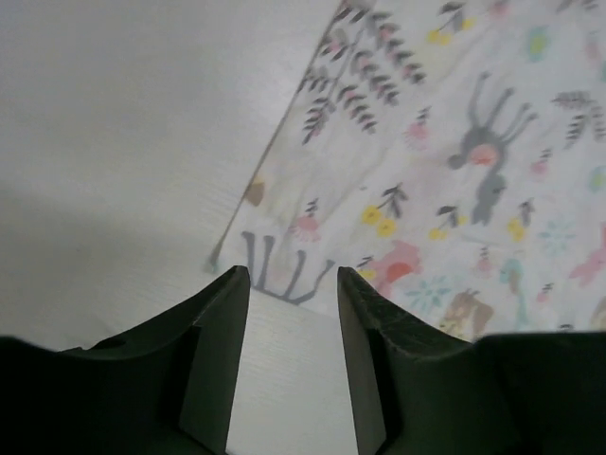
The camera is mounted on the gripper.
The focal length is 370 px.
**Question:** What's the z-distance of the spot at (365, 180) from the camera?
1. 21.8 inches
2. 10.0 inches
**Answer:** 2

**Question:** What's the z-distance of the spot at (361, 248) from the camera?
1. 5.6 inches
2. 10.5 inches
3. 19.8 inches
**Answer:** 2

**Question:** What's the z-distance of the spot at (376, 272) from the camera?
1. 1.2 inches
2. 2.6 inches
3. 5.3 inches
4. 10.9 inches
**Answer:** 4

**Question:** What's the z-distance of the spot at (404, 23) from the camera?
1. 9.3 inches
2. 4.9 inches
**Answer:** 1

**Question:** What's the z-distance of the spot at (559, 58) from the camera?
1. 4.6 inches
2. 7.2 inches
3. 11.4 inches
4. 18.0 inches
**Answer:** 3

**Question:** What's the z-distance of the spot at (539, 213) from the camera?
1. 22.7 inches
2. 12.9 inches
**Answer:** 2

